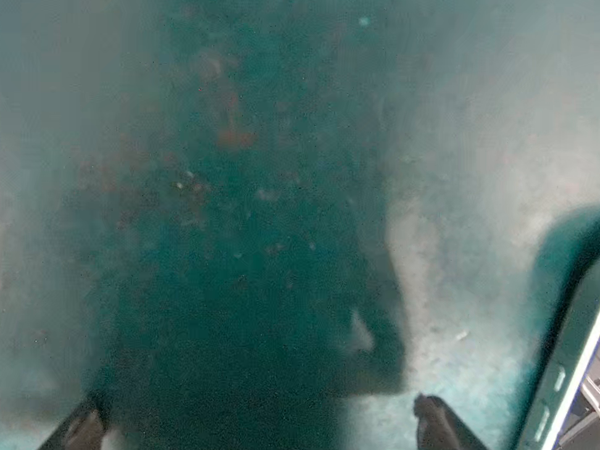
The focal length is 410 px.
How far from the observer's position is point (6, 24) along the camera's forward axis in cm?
5.8

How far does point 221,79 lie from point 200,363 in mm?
59

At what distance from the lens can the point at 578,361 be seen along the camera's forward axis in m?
0.103

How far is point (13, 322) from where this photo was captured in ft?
0.265

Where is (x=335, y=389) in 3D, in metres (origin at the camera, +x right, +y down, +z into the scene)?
(0.008, 0.037, 0.106)

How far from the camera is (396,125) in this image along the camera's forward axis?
3.13 inches

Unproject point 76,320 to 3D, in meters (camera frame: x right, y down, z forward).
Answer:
(-0.047, 0.018, 0.083)

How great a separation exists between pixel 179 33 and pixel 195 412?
80 mm

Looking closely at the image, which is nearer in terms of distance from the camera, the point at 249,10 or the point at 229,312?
the point at 249,10

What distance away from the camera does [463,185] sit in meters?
0.088

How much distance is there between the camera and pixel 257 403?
103 millimetres

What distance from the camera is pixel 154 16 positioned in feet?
0.205

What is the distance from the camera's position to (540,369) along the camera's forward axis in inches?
4.60

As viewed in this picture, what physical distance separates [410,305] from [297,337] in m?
0.026

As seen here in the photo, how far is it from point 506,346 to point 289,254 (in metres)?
0.061

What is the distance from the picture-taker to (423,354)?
10.6cm

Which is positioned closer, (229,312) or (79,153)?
(79,153)

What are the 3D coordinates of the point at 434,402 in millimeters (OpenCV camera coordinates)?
(28, 35, 97)

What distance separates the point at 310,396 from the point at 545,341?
59 mm

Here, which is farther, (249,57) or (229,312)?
(229,312)
